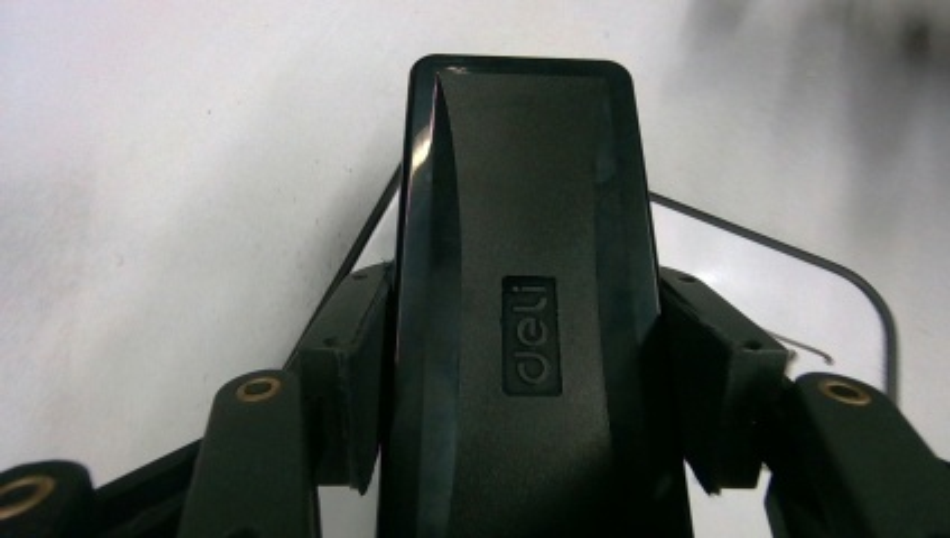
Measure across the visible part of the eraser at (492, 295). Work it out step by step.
True size ~ 4.2 cm
Opposite edges: (397, 295), (657, 295)
Size in pixels = 657 - 397 = 260 px
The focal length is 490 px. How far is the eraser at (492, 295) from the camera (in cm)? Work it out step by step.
Depth = focal length * true size / size in pixels = 490 * 4.2 / 260 = 7.9 cm
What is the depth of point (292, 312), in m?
0.138
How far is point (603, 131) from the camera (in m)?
0.089
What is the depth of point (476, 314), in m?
0.077
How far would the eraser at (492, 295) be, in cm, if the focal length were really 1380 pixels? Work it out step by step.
Depth = focal length * true size / size in pixels = 1380 * 4.2 / 260 = 22.3 cm
